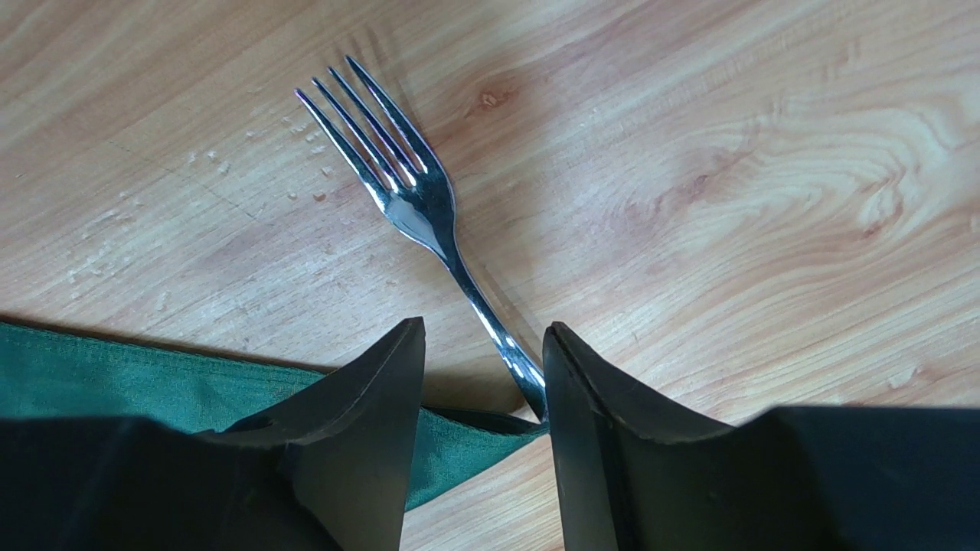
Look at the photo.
Q: Where's the silver fork at (403,190) relative to the claw, left or right? Tell me briefly.
A: Easy: left.
Q: What is the remaining forward travel for the fingers to reach the silver fork at (403,190)? Tell me briefly.
A: Around 1.4in to go.
